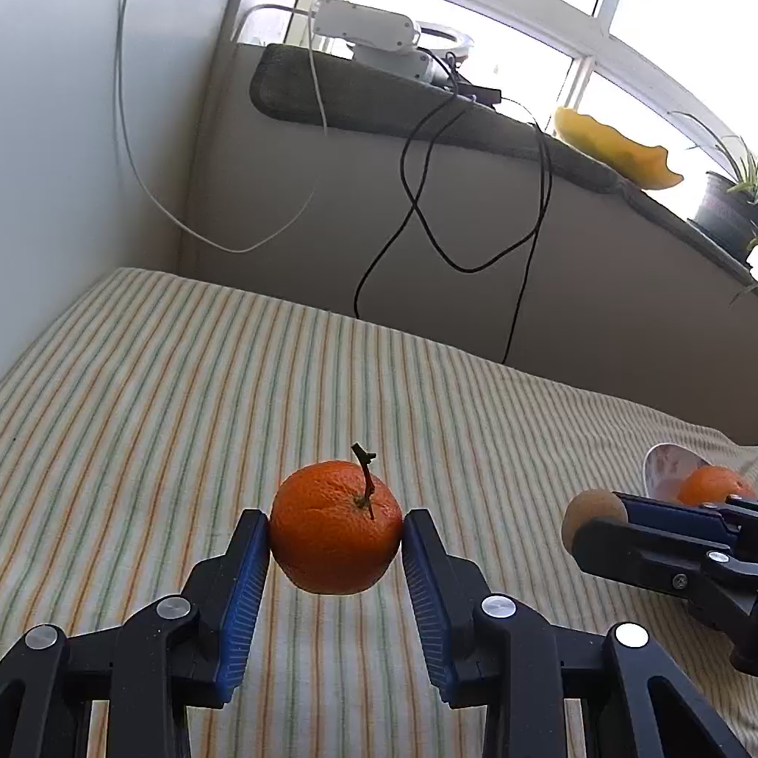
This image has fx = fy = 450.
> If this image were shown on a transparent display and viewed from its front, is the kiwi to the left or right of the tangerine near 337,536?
right
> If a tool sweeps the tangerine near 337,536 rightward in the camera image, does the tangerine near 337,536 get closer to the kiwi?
yes
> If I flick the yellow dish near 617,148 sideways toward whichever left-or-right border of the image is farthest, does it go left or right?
left
